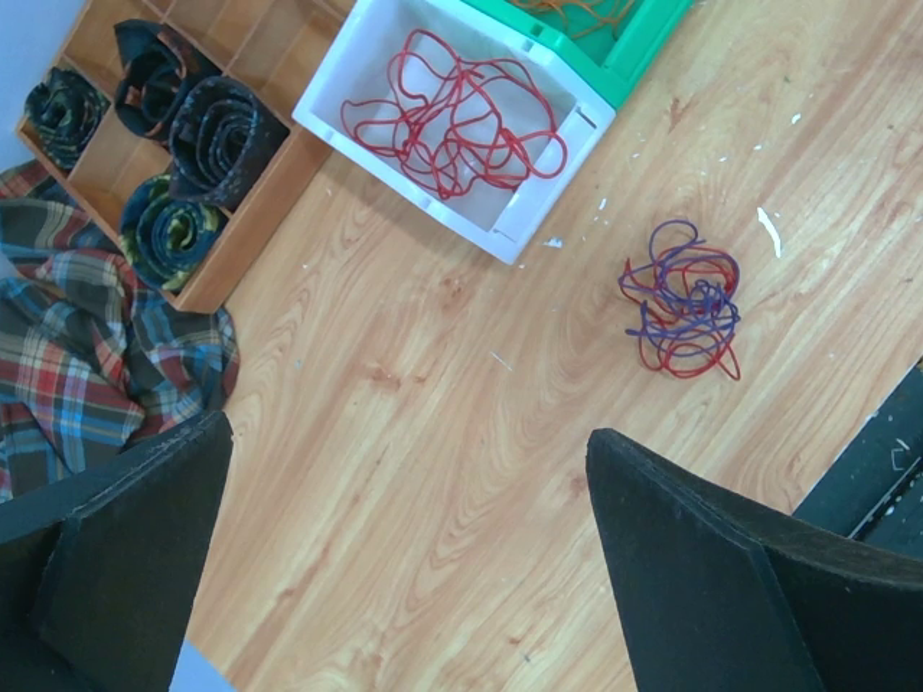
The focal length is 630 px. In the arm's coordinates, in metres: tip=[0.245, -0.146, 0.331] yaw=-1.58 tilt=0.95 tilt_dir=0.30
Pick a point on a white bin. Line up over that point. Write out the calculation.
White bin: at (493, 216)
Spot straight below the gripper: (589, 388)
Offset right in the picture ≈ -0.066 m
Offset up in the picture ≈ 0.122 m
Picture right, in the arm's axes = (cos(yaw), sin(yaw)) = (cos(-1.58), sin(-1.58)) = (-0.009, -1.000)
Picture up, in the arm's axes = (-sin(yaw), cos(yaw)) = (1.000, -0.009)
Move = offset right · picture right + offset up · picture up = -0.066 · (-0.009, -1.000) + 0.122 · (1.000, -0.009) = (0.123, 0.065) m
New position = tip + move = (0.245, -0.146) + (0.123, 0.065) = (0.368, -0.081) m
Distance to move = √(0.123² + 0.065²) = 0.139 m
Lined up already (within 0.02 m)? 0.139 ≥ 0.02, so no
